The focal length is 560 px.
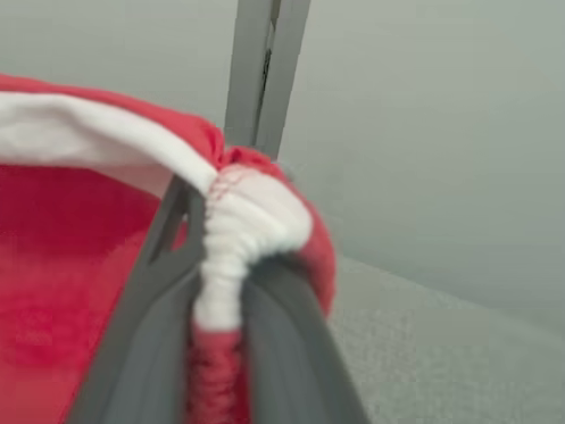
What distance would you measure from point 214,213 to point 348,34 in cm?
54.2

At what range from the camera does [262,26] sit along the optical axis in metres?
0.611

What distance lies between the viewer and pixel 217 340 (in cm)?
7.5

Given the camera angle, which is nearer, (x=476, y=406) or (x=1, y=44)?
(x=476, y=406)

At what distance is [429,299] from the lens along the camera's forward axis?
0.411 meters

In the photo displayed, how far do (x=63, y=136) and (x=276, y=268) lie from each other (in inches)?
2.49

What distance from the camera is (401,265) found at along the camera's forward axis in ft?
2.449

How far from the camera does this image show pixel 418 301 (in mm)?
407

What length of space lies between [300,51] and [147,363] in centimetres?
58.3

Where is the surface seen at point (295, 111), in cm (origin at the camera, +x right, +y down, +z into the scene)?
(1.5, -11.8, 66.3)

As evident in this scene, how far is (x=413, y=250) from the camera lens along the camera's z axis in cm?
73.2

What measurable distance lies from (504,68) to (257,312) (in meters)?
0.559

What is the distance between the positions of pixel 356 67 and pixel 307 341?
569 millimetres

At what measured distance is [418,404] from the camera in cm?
34.0

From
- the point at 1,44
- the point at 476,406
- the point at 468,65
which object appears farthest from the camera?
the point at 1,44

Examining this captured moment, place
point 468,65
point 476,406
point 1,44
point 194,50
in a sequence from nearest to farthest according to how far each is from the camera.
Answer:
1. point 476,406
2. point 468,65
3. point 194,50
4. point 1,44

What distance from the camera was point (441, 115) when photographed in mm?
614

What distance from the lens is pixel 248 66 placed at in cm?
64.6

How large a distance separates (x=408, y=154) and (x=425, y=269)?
0.538 feet

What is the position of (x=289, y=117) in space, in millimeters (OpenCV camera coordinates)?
(8, -113, 670)

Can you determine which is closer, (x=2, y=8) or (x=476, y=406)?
(x=476, y=406)

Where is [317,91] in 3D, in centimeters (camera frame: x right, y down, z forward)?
(4.0, -13.7, 63.8)

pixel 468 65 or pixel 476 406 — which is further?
pixel 468 65
